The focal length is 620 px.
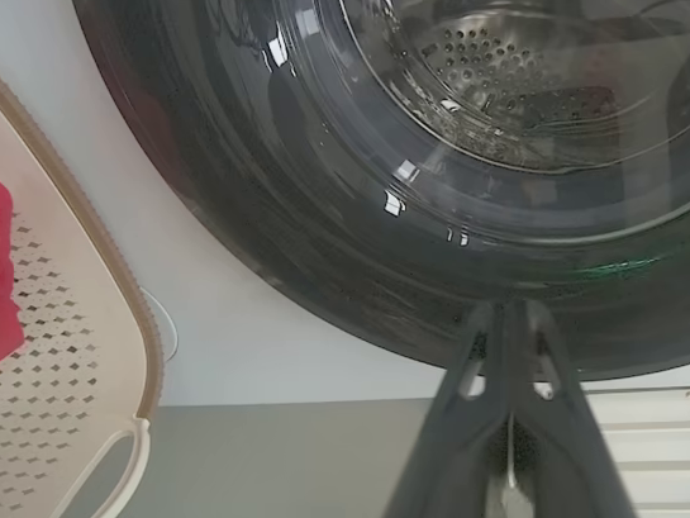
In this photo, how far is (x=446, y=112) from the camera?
16.53 inches

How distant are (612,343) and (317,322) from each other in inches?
9.45

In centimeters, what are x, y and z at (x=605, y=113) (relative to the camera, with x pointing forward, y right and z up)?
(38.4, 17.0, 9.6)

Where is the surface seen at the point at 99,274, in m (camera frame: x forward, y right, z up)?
(0.521, -0.177, -0.010)

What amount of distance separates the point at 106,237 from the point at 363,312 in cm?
20.0

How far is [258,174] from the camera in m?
0.41

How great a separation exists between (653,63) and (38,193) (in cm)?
42.6

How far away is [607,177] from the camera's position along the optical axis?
0.40 m

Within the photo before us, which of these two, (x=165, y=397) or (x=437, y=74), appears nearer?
(x=437, y=74)

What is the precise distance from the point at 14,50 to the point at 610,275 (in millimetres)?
423

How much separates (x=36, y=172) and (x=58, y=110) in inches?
1.77

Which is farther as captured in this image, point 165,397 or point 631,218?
point 165,397

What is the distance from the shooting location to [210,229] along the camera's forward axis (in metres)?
0.46

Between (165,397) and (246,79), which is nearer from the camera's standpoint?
(246,79)

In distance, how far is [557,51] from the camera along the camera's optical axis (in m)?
0.38

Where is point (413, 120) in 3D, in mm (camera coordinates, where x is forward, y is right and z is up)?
(425, 46, 94)

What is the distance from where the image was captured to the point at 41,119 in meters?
0.49

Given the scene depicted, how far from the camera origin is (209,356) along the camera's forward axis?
0.59m

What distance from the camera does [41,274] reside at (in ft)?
1.72

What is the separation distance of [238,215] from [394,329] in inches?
5.14

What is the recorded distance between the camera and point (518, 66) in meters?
0.40
